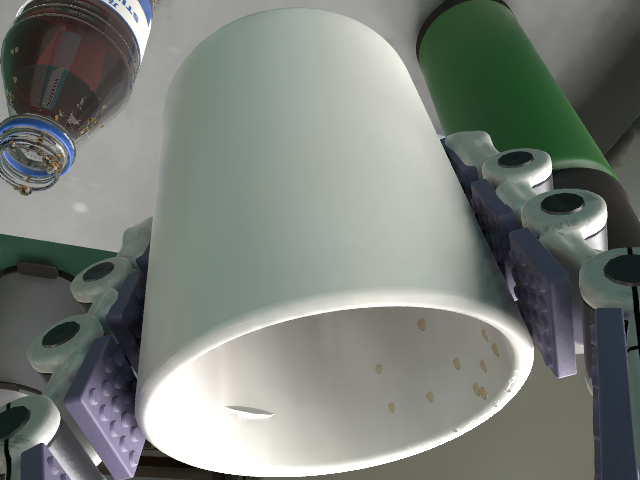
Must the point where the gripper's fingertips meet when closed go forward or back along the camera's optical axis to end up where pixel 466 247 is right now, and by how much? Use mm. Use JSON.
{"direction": "back", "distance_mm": 46}

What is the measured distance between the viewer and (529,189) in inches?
4.73

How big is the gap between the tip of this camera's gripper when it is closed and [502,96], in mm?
223

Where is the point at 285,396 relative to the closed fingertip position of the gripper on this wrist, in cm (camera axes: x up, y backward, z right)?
(-4.3, -0.4, -0.7)

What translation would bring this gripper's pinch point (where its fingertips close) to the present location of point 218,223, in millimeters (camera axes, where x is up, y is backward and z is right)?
(2, 47, -16)

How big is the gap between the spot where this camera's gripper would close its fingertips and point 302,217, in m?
0.052

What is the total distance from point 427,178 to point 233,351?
0.244ft

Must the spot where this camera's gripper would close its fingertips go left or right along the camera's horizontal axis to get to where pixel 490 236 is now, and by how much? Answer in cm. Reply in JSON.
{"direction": "right", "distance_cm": 3.8}

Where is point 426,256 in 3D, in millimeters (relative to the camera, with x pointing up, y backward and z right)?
(-3, -95, 18)

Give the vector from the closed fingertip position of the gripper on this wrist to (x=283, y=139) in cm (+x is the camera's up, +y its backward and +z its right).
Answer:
(1.9, 3.8, -0.5)

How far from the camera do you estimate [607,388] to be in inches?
2.77

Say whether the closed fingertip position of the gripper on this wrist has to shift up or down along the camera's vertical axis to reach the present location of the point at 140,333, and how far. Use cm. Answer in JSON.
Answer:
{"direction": "down", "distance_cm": 2.1}

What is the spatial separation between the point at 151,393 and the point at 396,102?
0.080 metres

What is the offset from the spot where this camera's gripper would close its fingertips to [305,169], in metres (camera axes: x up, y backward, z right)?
(0.012, 0.045, -0.001)

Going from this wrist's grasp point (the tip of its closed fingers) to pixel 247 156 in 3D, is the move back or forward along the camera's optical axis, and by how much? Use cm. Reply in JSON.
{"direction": "back", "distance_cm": 3.9}

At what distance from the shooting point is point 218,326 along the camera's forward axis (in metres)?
0.089

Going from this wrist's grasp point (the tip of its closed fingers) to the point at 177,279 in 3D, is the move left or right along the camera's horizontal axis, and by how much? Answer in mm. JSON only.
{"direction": "left", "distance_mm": 24}

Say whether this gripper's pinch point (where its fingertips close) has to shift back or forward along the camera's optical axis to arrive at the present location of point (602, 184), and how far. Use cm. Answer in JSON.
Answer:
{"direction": "forward", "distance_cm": 12.6}

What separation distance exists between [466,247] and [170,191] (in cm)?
6.3

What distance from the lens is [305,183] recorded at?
0.103 meters
